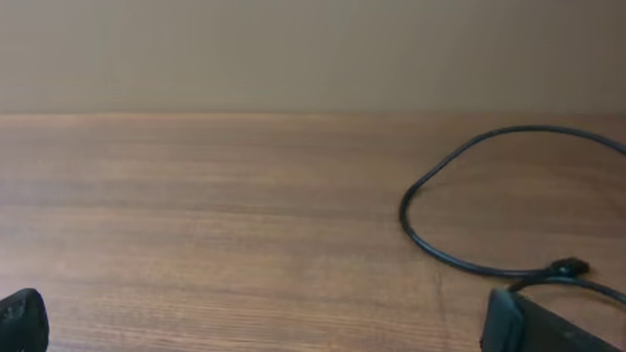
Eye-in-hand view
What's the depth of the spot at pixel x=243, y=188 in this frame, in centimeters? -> 46.5 centimeters
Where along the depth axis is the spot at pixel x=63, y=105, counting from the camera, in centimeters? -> 63.9 centimeters
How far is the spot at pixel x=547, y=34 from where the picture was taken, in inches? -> 22.0 inches
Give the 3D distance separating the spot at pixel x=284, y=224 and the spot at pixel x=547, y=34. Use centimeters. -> 39.7 centimeters
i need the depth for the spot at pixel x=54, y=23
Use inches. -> 22.6 inches
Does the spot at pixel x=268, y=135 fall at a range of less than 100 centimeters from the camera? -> Yep
